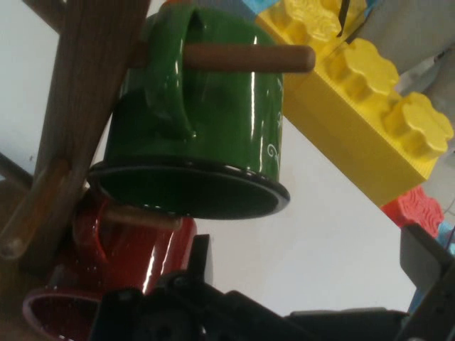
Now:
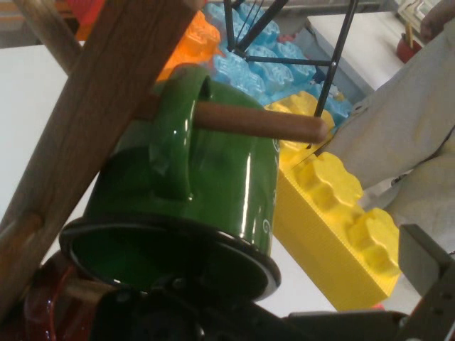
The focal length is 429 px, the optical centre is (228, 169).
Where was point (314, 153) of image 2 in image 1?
[346, 40]
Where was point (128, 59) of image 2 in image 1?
[108, 17]
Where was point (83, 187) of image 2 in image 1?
[98, 132]
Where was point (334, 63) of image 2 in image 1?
out of view
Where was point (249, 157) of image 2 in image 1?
[248, 87]
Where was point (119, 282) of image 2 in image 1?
[149, 206]
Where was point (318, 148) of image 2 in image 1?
[349, 35]
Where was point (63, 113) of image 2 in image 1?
[62, 72]
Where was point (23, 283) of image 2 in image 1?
[68, 214]
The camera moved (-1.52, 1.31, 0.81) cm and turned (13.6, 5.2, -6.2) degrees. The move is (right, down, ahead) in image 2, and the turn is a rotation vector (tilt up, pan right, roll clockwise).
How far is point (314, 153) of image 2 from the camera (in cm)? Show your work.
Match in image 1: (346, 40)
Lens distortion: small
Without the rotation = (346, 40) rotated by (-13.6, -5.2, 6.2) degrees = (308, 157)
Parallax in x = 308 − 314 = -6 px, too small to triangulate
Estimated depth ≈ 101.8 cm
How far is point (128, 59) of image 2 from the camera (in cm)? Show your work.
Match in image 1: (108, 17)
Lens distortion: small
Without the rotation = (108, 17) rotated by (-13.6, -5.2, 6.2) degrees = (84, 108)
Parallax in y = 108 − 59 = 49 px
Pixels from centre = 108 − 169 = -61 px
Depth = (focal length × move down − pixels from centre × move ahead) ÷ parallax = (429 × 1.31 − (-61) × 0.81) ÷ 49 = (561.99 − (-49.41)) ÷ 49 = 611.4 ÷ 49 = 12.5 cm
